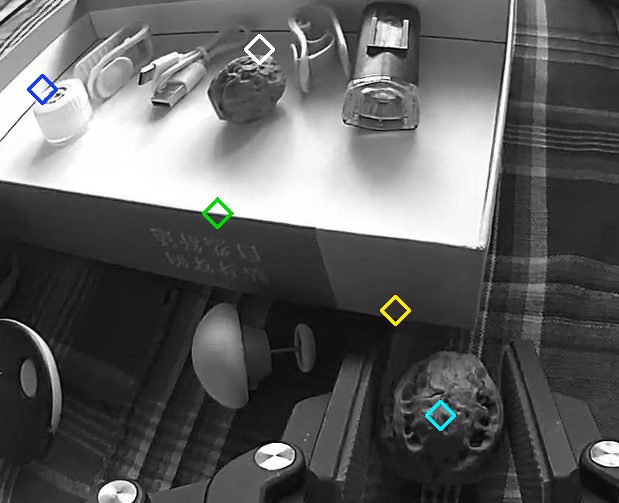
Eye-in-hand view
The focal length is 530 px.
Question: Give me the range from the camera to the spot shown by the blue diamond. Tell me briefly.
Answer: Approximately 10.1 inches.

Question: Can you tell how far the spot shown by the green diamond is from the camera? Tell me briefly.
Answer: Somewhere near 4.9 inches.

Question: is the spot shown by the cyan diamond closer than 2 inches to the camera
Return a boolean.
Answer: False

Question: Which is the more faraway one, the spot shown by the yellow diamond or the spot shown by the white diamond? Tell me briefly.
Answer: The spot shown by the white diamond is farther.

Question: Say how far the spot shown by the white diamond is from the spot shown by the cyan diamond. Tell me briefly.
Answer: That's roughly 7.7 inches.

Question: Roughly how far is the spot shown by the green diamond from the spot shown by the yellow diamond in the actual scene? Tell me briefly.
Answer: ~2.0 inches

